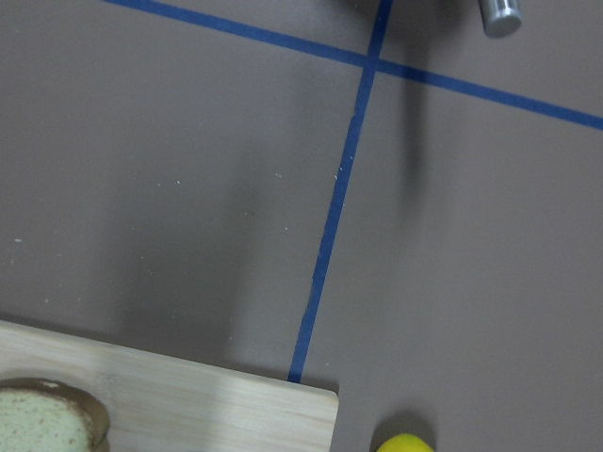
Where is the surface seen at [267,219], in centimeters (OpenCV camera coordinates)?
(-2.8, -0.4, 34.4)

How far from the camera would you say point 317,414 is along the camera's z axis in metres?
0.33

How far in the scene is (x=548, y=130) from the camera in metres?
0.35

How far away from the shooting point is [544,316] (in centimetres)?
34.9

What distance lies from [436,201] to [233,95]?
18.3 centimetres

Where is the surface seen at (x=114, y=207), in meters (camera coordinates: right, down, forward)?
(-0.147, -0.013, 0.341)

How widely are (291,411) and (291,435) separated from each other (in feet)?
0.06

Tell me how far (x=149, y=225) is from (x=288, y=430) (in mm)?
190

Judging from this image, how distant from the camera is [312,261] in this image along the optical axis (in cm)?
34.4

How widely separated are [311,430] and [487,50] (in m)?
0.33

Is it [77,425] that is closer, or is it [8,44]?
[77,425]

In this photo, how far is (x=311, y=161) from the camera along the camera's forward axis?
347 millimetres

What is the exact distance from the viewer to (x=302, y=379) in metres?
0.34

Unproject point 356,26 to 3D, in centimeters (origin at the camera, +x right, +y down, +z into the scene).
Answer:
(4.3, -16.0, 35.1)

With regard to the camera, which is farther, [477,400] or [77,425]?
[477,400]

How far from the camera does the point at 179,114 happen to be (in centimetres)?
34.4

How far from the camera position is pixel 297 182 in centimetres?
34.6

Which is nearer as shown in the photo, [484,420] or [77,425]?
[77,425]

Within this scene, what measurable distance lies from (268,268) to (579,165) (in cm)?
26.6

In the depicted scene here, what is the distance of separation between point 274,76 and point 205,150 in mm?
80

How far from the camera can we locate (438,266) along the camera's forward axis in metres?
0.35
